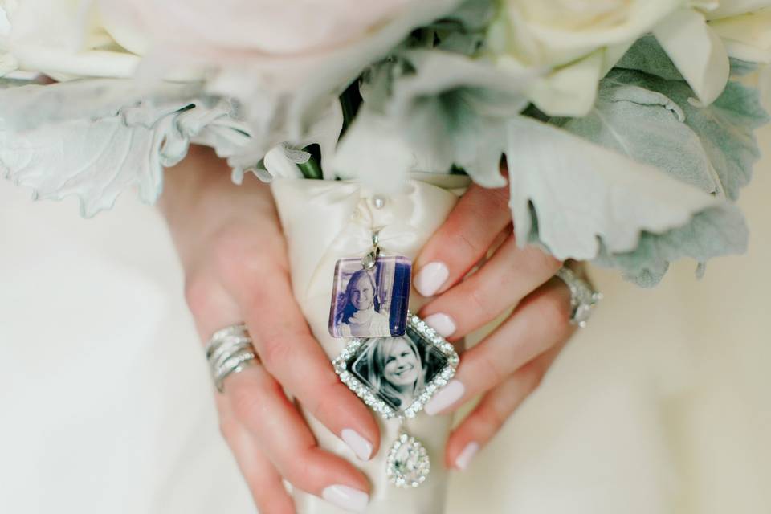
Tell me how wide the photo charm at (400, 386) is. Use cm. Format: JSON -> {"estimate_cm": 3.1}
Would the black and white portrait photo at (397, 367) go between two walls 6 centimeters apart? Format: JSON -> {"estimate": true}
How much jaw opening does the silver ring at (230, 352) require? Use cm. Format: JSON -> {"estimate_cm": 2.1}
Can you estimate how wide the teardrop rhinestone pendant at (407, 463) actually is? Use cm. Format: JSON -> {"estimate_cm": 1.3}
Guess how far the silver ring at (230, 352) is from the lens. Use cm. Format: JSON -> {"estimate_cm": 33.0}
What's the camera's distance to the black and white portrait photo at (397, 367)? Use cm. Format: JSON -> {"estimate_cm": 28.2}
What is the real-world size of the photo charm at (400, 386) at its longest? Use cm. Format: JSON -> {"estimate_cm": 4.8}
